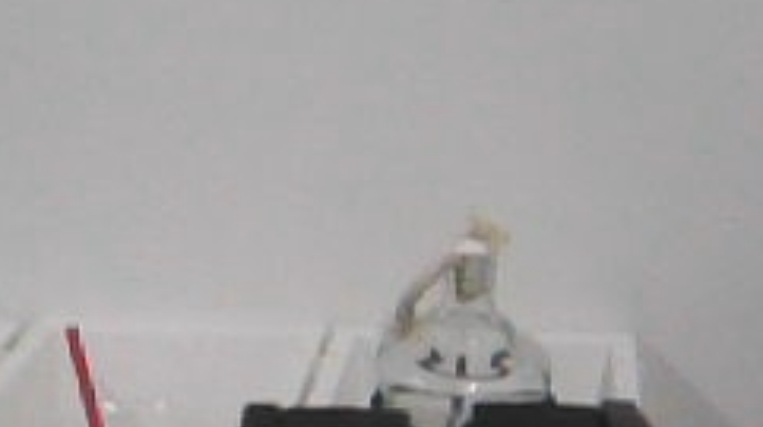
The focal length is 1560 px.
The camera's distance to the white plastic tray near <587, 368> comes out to 78.9 cm.
